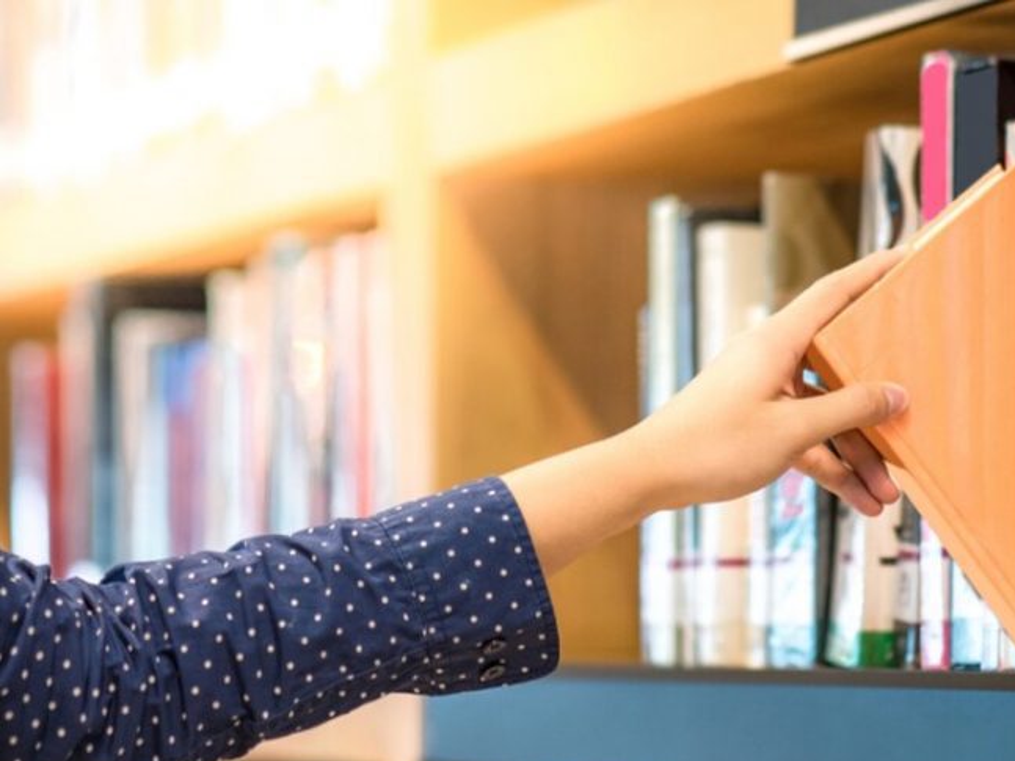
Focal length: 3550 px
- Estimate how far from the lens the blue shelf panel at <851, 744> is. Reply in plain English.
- Somewhere near 6.0 ft.
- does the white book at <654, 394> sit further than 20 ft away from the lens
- nope
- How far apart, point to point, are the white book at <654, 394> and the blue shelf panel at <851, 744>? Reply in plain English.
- I get 1.2 ft.
